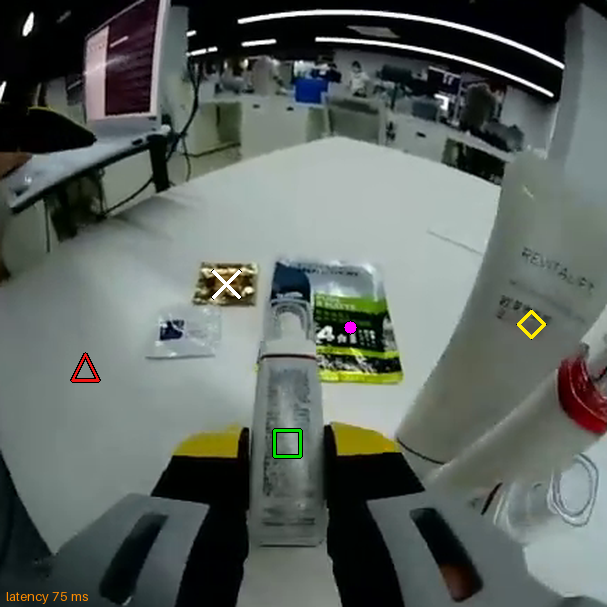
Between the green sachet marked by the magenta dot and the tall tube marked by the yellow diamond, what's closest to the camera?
tall tube

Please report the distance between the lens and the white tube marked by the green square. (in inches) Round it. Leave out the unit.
4

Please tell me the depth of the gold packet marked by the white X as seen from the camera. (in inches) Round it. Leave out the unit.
12

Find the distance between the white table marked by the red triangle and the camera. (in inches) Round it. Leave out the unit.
8

